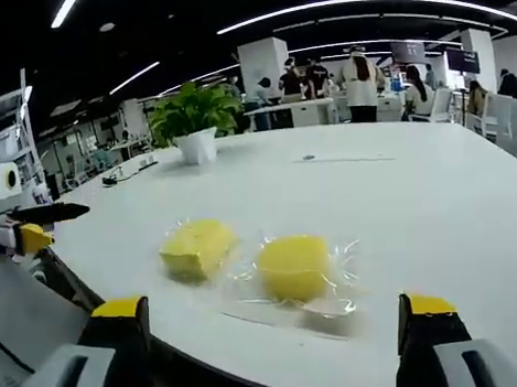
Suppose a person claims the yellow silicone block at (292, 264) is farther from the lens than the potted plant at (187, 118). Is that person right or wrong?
Wrong
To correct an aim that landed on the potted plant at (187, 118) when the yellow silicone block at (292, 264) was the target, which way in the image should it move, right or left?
Right
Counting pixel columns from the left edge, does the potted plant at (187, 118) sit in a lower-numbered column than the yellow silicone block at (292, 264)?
Yes
